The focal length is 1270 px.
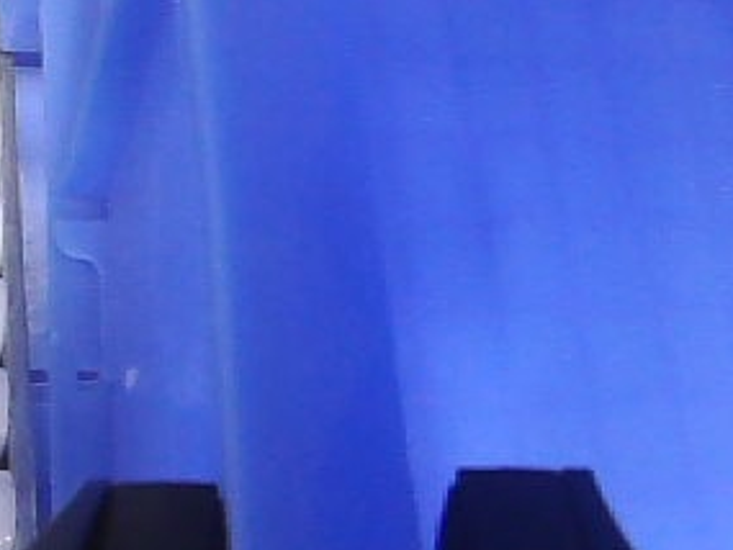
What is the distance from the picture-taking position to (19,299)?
0.413m

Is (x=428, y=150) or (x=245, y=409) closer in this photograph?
(x=245, y=409)

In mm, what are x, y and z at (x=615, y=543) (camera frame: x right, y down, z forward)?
(18, 19, 96)

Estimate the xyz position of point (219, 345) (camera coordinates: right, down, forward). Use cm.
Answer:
(-1.3, 0.6, 11.1)

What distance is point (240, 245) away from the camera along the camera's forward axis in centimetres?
11.1

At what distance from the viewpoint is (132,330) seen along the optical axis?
25.6 cm

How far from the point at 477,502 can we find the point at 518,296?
20.3 cm

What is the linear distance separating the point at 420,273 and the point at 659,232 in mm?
60

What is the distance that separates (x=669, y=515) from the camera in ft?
0.955

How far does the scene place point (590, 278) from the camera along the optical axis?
301 millimetres

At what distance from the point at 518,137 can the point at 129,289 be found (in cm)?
10.7

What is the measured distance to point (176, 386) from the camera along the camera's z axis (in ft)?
0.670

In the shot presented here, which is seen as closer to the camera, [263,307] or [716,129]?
[263,307]

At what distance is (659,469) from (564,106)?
9.0cm

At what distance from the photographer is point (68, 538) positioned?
97 millimetres

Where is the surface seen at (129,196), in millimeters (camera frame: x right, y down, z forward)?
(-47, -15, 249)

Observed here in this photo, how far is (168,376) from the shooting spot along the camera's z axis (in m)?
0.214

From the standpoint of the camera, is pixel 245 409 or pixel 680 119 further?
pixel 680 119

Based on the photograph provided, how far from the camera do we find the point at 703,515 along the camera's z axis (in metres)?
0.292

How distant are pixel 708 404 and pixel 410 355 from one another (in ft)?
0.225

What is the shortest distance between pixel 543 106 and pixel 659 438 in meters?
0.084
